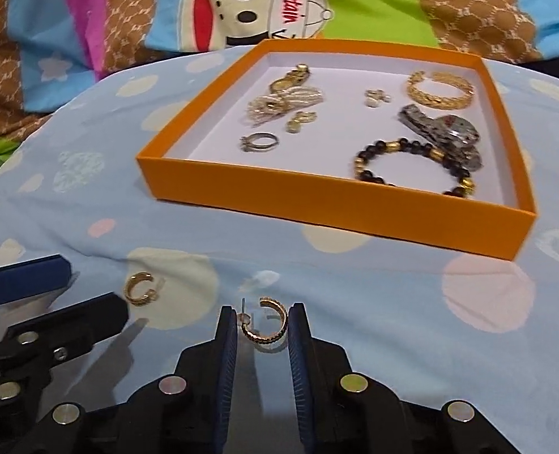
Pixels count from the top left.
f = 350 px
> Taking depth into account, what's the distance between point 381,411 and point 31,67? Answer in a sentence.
The real-world distance between point 381,411 and point 31,67 is approximately 678 mm.
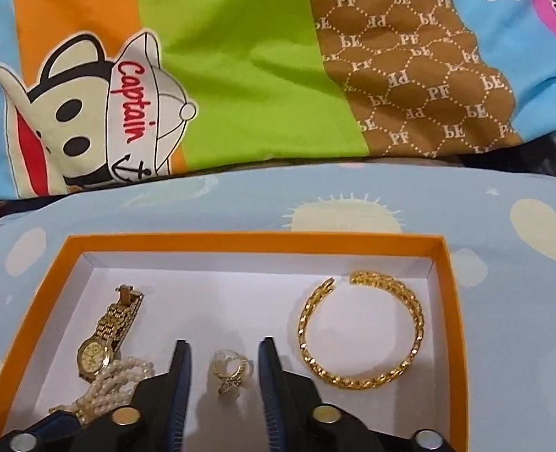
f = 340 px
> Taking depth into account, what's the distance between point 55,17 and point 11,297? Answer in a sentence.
The real-world distance between point 55,17 and point 11,297 is approximately 268 mm.
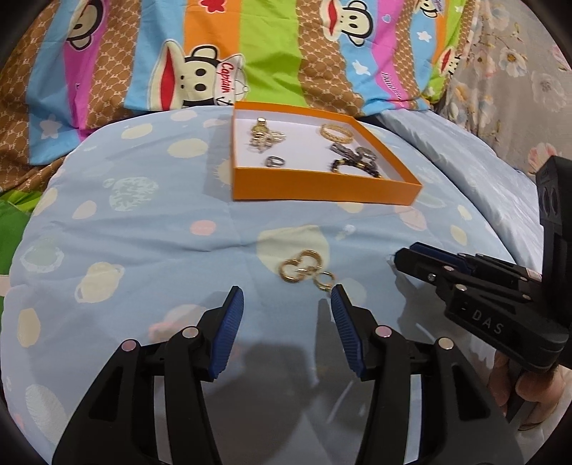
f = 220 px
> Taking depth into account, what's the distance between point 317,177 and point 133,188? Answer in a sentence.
The real-world distance between point 317,177 and point 133,188 is approximately 173 mm.
